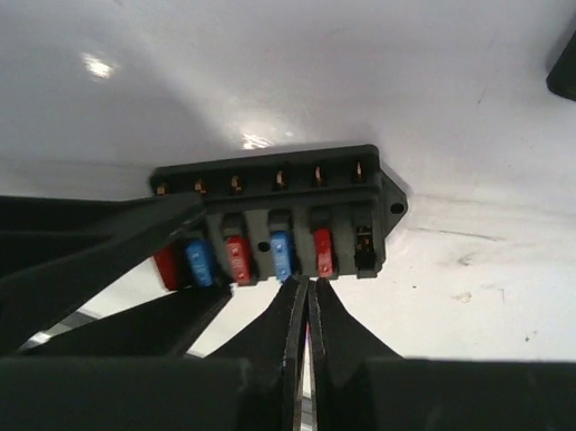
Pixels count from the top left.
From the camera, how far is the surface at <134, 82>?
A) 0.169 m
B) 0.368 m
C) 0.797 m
A
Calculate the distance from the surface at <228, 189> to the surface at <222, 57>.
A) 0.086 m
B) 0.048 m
B
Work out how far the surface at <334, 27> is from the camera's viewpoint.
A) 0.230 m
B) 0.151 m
B
